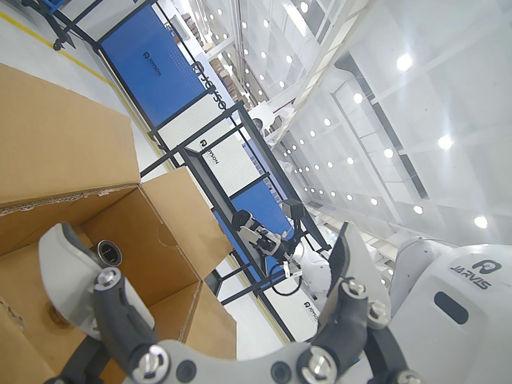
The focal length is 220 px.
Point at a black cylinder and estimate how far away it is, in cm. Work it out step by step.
Pixel: (109, 252)
Edge pixels: (98, 243), (119, 264)
Apparent span = sqrt((119 - 98)^2 + (264 - 243)^2) = 30 px
Actual span ≈ 5.4 cm
Depth = focal length * actual span / apparent span = 220 * 5.4 / 30 = 39.6 cm
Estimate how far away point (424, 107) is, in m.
4.15
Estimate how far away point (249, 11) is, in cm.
530.2
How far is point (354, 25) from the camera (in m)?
4.14
